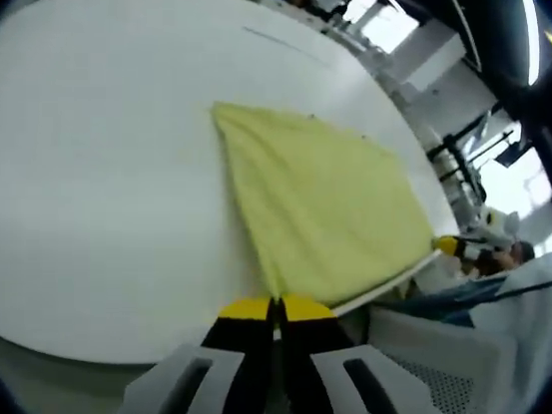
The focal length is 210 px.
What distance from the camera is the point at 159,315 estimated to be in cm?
9.9

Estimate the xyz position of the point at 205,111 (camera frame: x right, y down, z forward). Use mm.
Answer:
(-70, -95, 187)

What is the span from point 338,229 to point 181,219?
14.3 cm

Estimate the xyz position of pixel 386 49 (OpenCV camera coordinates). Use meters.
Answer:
(2.624, -3.719, 3.449)

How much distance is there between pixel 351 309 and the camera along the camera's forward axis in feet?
0.548

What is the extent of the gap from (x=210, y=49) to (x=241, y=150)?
21.9cm

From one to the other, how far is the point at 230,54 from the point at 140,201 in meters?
0.282

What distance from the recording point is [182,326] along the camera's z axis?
10.3cm

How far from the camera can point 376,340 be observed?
153 millimetres

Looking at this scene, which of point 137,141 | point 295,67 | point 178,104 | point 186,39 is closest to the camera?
point 137,141

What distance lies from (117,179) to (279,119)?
0.614ft

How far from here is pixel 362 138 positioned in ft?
1.135

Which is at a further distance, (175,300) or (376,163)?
(376,163)

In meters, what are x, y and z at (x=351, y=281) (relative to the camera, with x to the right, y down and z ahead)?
(0.070, 0.069, 0.178)

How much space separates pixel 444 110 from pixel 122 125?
5.281m

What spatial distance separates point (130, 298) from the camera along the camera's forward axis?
0.094 m

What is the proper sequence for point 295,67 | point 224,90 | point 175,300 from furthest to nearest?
point 295,67 > point 224,90 > point 175,300

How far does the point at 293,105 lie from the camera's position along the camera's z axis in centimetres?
27.7

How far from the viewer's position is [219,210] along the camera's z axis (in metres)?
0.150

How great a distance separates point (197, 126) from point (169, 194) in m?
0.075

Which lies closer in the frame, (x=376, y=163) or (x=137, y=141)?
(x=137, y=141)

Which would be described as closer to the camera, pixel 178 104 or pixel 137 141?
pixel 137 141

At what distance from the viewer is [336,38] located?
7.162 ft
